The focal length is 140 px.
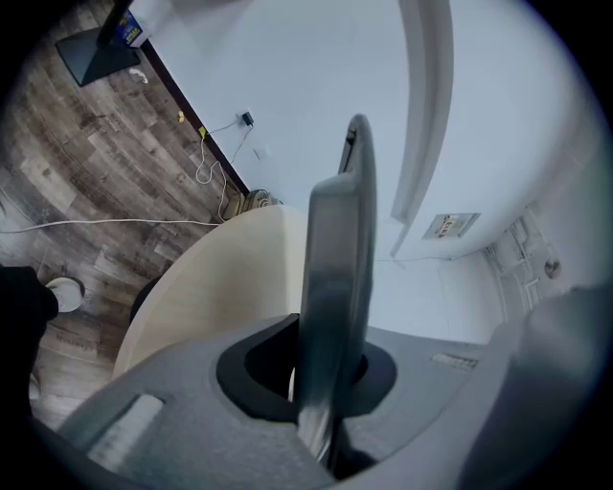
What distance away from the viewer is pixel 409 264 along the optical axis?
1622 millimetres

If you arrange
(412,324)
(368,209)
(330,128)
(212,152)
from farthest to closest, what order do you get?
(412,324) > (212,152) > (330,128) > (368,209)

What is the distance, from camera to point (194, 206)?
0.81 metres

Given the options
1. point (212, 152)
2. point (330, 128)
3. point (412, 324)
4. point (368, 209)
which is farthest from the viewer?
point (412, 324)

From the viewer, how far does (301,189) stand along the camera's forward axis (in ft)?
3.78

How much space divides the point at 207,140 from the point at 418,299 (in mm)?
2588

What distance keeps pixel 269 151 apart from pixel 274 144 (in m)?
0.07

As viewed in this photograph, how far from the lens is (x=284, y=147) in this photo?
86.4 cm

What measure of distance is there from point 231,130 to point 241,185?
45.8 cm

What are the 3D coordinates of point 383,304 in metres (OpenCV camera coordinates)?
(0.947, 0.731, 1.505)

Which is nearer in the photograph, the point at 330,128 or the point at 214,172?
the point at 330,128

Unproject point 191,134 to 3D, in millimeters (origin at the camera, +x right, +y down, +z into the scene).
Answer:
(-775, -753, 711)

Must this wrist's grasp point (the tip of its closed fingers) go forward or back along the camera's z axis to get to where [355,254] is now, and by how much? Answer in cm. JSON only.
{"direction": "back", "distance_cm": 5.1}

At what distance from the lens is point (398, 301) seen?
1.47 m

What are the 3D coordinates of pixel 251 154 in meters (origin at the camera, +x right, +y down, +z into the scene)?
(-0.370, -0.635, 0.916)

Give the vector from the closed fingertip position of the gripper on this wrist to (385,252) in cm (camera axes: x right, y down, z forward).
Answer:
(100.4, 6.1, 153.1)

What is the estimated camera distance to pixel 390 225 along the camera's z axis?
1.27 meters

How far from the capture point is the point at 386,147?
0.76m

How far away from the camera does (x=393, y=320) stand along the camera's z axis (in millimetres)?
1396

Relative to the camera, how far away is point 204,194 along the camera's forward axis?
0.88 meters

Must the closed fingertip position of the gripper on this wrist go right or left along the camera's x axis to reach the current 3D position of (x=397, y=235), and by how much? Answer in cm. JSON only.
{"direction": "right", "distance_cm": 98.1}

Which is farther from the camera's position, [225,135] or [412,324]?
[412,324]

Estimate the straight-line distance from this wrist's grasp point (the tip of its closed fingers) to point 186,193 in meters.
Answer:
1.04

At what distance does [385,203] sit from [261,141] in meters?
1.11

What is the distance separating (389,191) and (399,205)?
0.680ft

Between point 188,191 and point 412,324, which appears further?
point 412,324

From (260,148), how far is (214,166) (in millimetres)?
386
